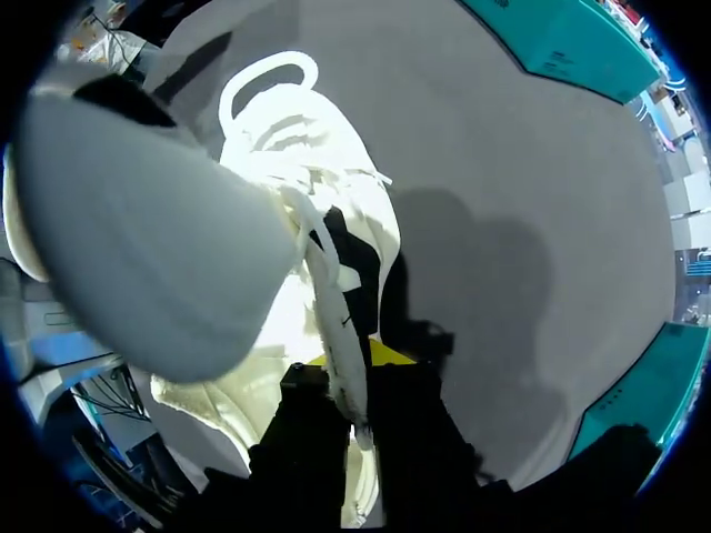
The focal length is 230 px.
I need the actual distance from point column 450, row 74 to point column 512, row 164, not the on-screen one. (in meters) Approximately 0.108 meters
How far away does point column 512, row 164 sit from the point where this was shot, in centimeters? Approximately 15.9 centimeters
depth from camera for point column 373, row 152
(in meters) Approximately 0.169 meters
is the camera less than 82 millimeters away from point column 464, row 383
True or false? False
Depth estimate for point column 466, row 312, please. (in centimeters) Approximately 15.8 centimeters
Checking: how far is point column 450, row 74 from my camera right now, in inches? Approximately 6.6 inches
